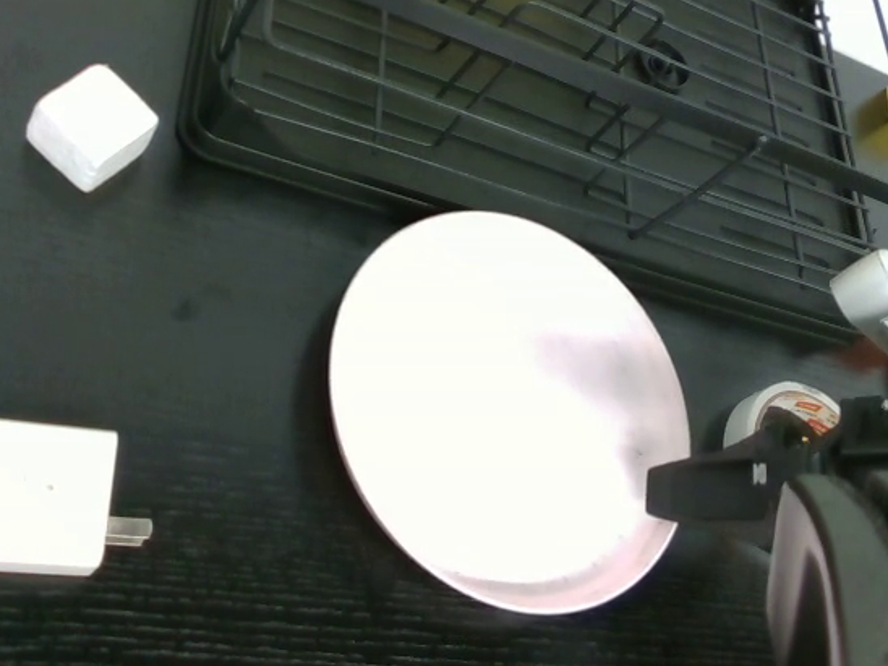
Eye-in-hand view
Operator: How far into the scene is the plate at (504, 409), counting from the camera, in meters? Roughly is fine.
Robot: It's about 0.47 meters away.
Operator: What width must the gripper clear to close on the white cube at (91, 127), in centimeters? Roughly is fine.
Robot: That'd be about 5 centimeters.
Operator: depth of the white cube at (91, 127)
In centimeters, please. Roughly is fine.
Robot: The depth is 41 centimeters.
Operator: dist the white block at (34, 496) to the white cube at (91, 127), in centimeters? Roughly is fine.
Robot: Straight line: 16 centimeters.
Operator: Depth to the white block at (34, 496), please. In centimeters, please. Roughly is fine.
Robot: It's roughly 34 centimeters from the lens.
